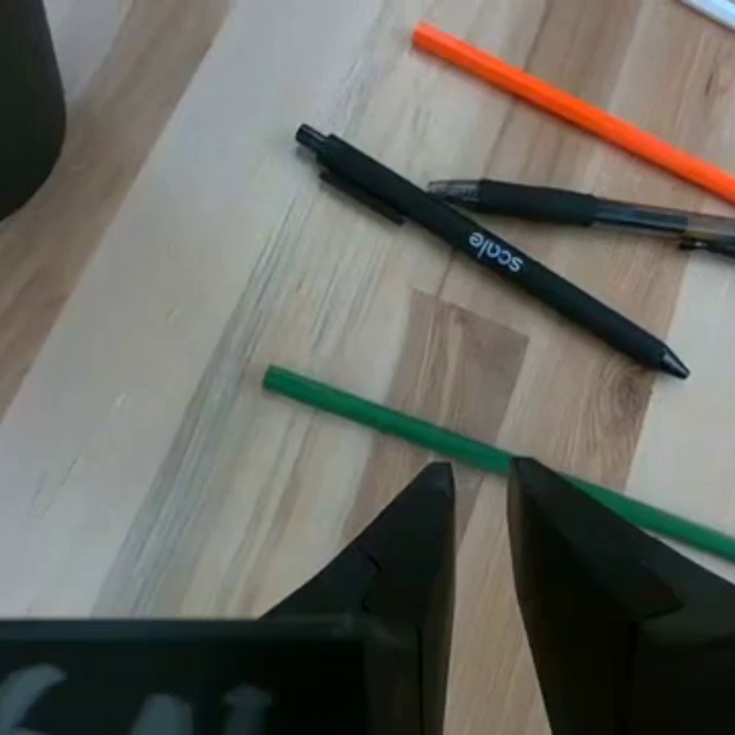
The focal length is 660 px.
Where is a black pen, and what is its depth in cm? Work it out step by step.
Position in the image: (358, 174)
Opposite edges: (297, 138), (683, 376)
Apparent span = √((683 - 297)² + (376 - 138)²) = 453 px
Actual span ≈ 14.5 cm
Distance = focal length × actual span / apparent span = 660 × 14.5 / 453 = 21.1 cm
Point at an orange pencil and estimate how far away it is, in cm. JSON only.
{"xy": [435, 41], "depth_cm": 22.7}
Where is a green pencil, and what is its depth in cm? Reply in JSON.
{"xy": [309, 390], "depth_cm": 19.5}
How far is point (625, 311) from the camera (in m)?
0.221
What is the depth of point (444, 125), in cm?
22.5
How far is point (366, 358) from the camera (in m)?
0.202
